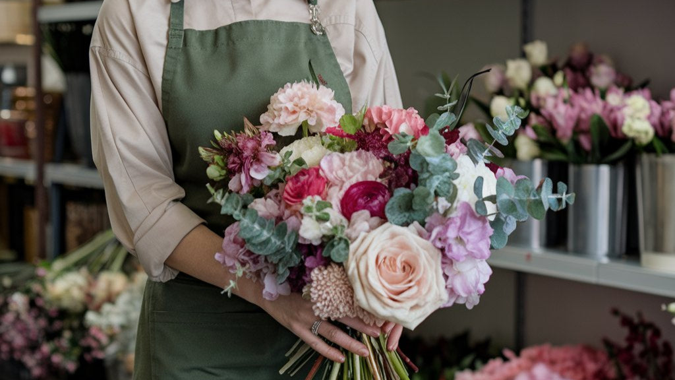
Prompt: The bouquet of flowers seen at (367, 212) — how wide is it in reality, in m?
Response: 0.363 m.

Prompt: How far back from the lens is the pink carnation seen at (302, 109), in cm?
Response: 125.6 cm.

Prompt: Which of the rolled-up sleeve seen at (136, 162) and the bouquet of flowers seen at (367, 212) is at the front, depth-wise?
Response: The bouquet of flowers.

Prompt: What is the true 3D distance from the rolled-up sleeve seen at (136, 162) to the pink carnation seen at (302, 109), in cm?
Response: 23.7 cm.

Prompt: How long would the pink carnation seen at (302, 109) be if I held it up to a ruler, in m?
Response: 0.091 m.

